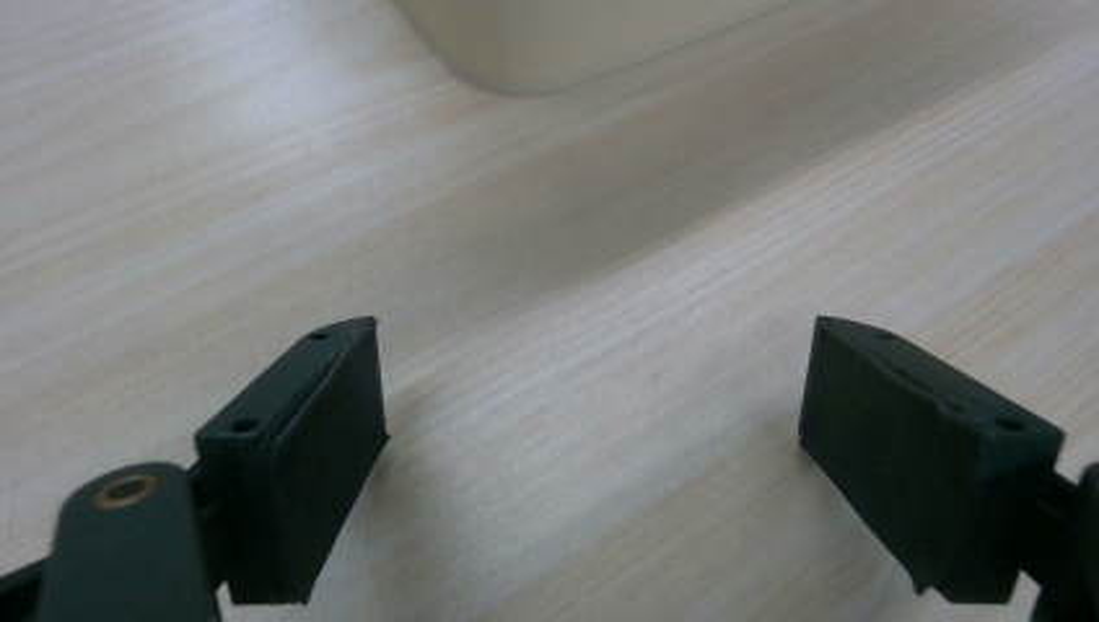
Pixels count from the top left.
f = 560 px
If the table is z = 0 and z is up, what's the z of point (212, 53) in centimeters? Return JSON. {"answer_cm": 0.0}
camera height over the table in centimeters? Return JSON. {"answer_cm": 10.7}
